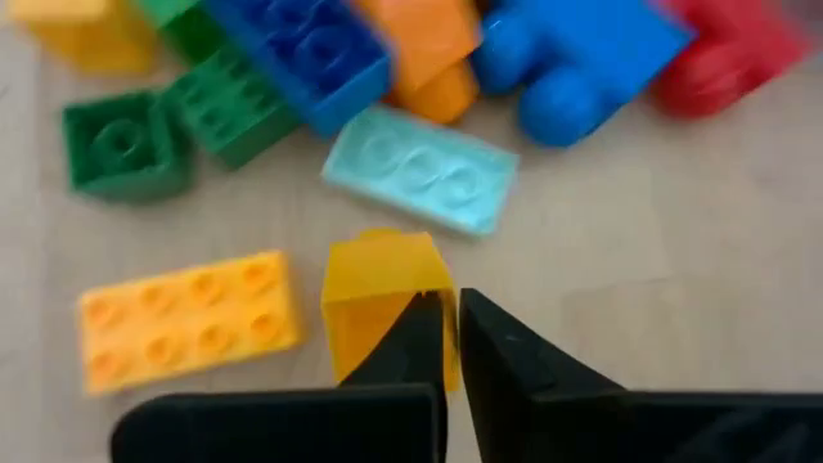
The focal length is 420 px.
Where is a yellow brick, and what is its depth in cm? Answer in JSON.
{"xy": [201, 317], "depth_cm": 12.9}
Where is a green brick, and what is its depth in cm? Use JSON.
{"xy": [126, 145], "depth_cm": 14.3}
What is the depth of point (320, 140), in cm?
16.8
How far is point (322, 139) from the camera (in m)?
0.168
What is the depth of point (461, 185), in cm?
15.8
